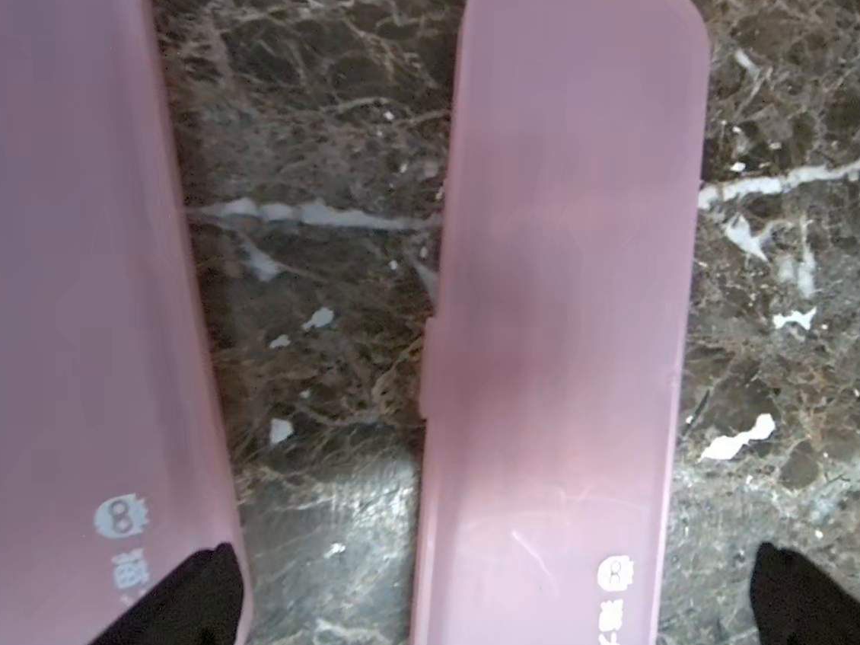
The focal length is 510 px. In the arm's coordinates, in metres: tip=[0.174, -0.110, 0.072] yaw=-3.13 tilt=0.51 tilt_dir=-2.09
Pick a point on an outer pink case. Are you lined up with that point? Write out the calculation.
Outer pink case: at (555, 330)
Where the gripper would land: (451, 458)
Offset right in the image ≈ 0.032 m
Offset up in the image ≈ 0.035 m
Image right, in the arm's axes = (cos(yaw), sin(yaw)) = (cos(-3.13), sin(-3.13)) = (-1.000, -0.012)
Image up, in the arm's axes = (-sin(yaw), cos(yaw)) = (0.012, -1.000)
Move = offset right · image right + offset up · image up = 0.032 · (-1.000, -0.012) + 0.035 · (0.012, -1.000) = (-0.032, -0.035) m
Goal = tip + move = (0.174, -0.110) + (-0.032, -0.035) = (0.142, -0.145) m
Length of the move = √((-0.032)² + (-0.035)²) = 0.047 m
Lined up (within 0.02 m)? 0.047 ≥ 0.02, so no
